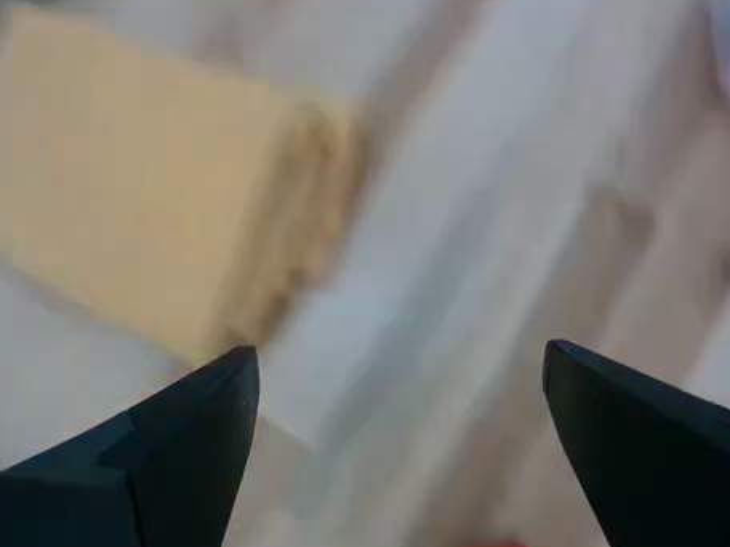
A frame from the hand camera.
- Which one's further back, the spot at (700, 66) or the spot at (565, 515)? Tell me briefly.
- The more distant is the spot at (700, 66).
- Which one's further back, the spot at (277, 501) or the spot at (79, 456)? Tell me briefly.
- The more distant is the spot at (277, 501).
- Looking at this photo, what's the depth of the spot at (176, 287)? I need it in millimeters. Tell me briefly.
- 220 millimeters from the camera.
